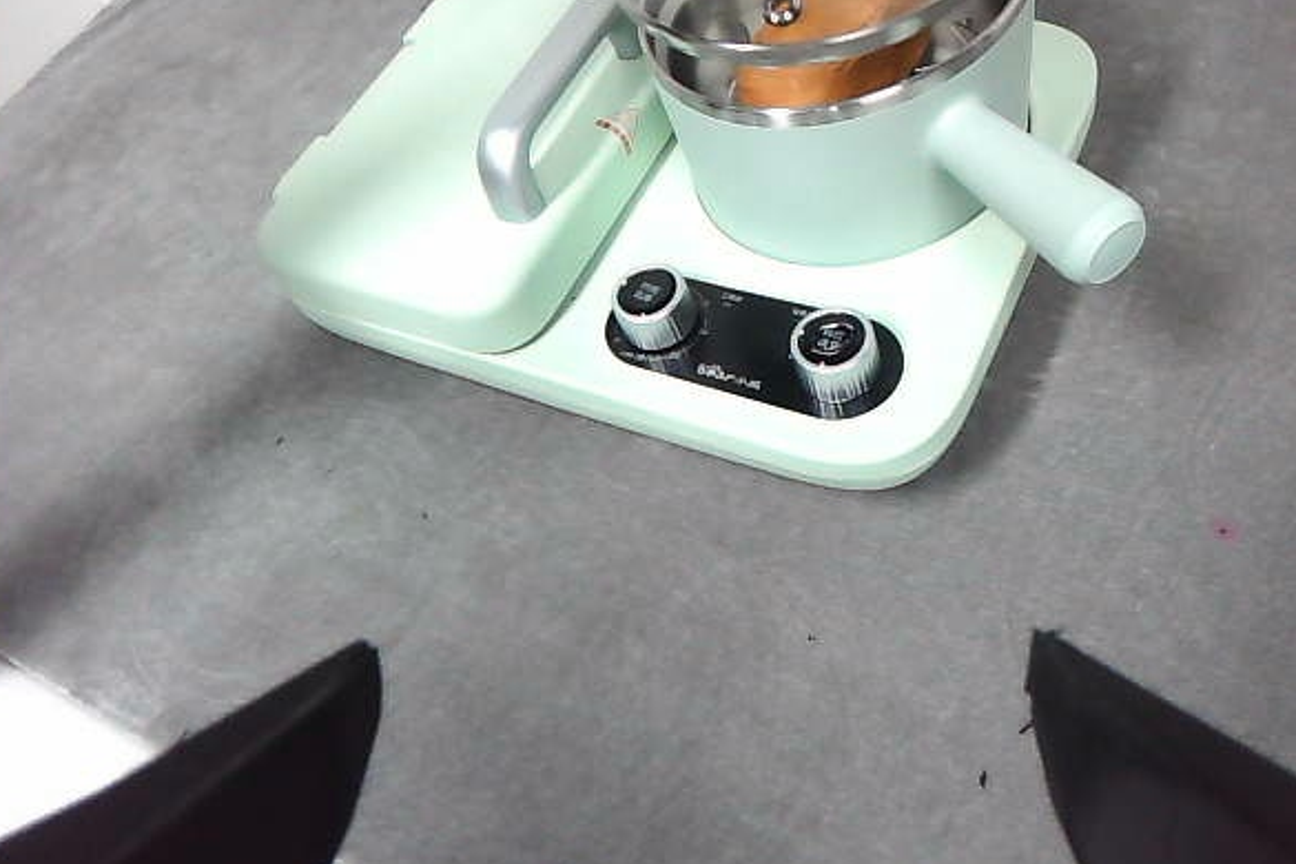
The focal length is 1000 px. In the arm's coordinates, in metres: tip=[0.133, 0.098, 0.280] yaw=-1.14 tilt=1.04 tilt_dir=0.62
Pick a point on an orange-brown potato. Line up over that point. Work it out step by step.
Orange-brown potato: at (842, 7)
Spot straight below the gripper: below the picture
Gap right in the picture ≈ 0.022 m
Gap up in the picture ≈ 0.309 m
Picture right, in the arm's axes = (cos(yaw), sin(yaw)) = (cos(-1.14), sin(-1.14)) = (0.418, -0.909)
Picture up, in the arm's axes = (-sin(yaw), cos(yaw)) = (0.909, 0.418)
Move = gap right * picture right + gap up * picture up = 0.022 * (0.418, -0.909) + 0.309 * (0.909, 0.418) = (0.290, 0.109) m
New position = tip + move = (0.133, 0.098) + (0.290, 0.109) = (0.423, 0.207) m
Distance to move = sqrt(0.290^2 + 0.109^2) = 0.310 m
Lined up already (within 0.02 m)? 0.310 >= 0.02, so no
